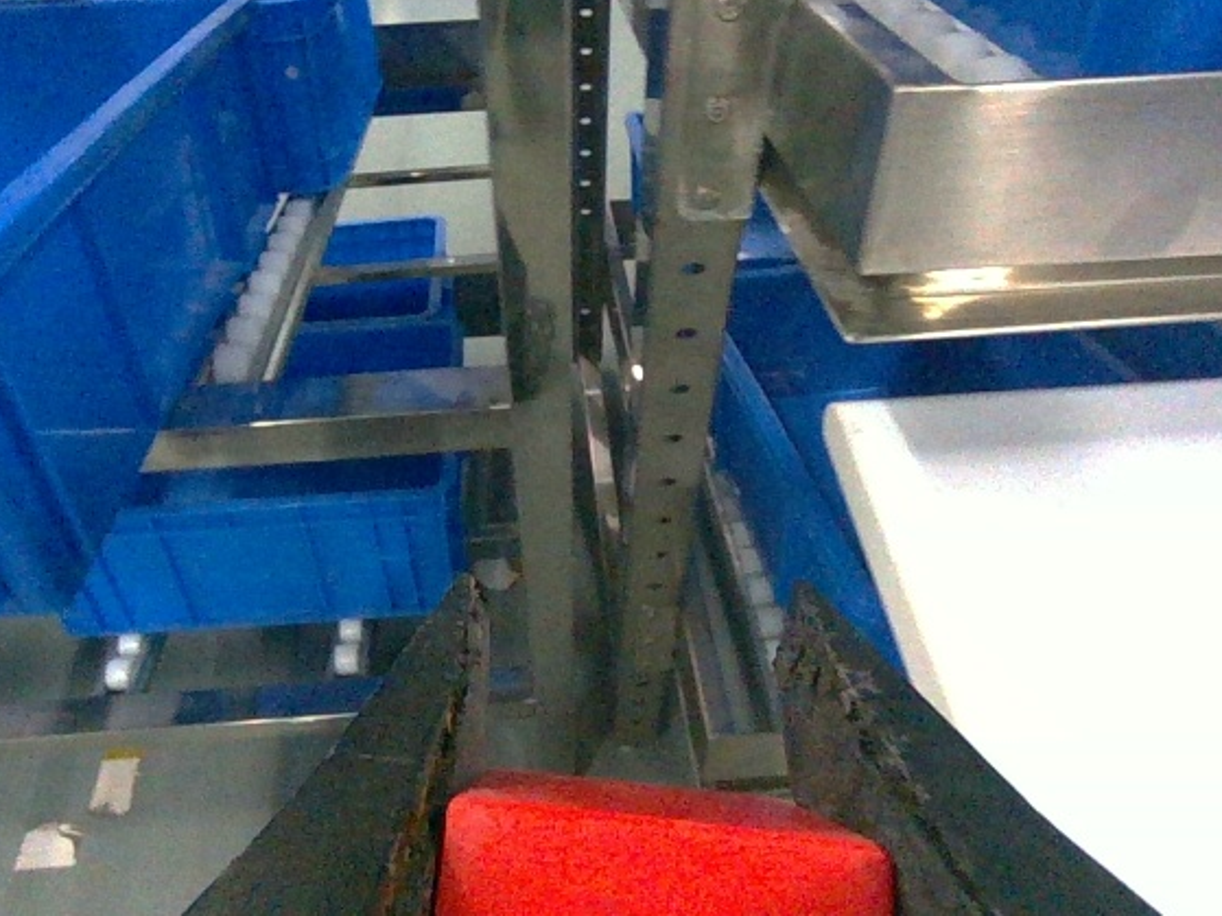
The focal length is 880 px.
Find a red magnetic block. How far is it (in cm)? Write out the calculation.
Pixel: (543, 844)
Endpoints: (444, 843), (871, 843)
Size in pixels = 871 - 444 = 427 px
Actual size ≈ 3.6 cm
Distance from the camera = focal length * actual size / size in pixels = 880 * 3.6 / 427 = 7.4 cm
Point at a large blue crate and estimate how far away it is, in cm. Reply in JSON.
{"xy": [47, 228], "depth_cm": 37.2}
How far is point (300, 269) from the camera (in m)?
0.723
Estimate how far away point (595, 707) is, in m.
1.060
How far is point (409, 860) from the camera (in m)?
0.065
